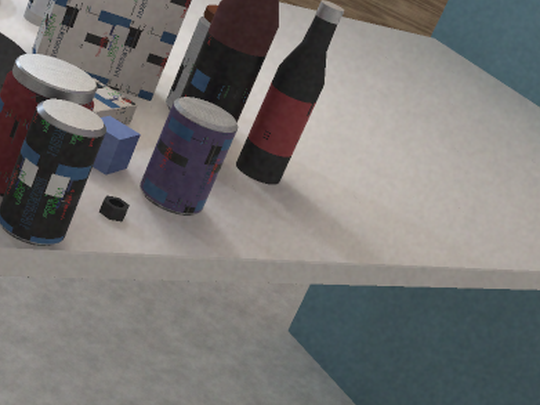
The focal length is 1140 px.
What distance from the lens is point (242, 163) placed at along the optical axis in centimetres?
140.9

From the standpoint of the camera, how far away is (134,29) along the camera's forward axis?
4.769 ft

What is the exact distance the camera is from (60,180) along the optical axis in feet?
3.280

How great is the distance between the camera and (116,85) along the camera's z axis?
1.483 meters

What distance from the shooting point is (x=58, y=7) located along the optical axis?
4.659ft

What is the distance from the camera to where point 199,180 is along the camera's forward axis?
120.2cm

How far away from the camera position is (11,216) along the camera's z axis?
1017 millimetres

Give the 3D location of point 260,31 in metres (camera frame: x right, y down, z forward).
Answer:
(-0.011, -0.198, 1.311)

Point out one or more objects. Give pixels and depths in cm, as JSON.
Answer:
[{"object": "box", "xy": [120, 0], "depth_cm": 143.2}]

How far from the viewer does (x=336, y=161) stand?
159.9 cm
